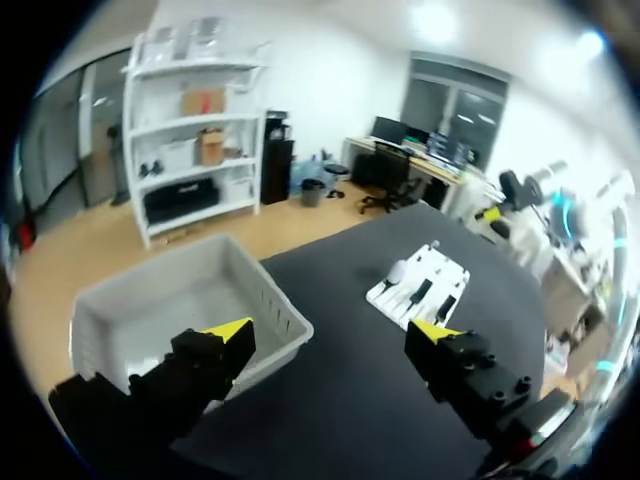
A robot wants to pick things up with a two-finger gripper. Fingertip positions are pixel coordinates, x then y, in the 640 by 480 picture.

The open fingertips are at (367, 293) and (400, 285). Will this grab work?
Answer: No

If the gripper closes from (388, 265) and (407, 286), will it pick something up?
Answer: Yes

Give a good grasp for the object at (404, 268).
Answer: [[384, 276], [406, 275]]

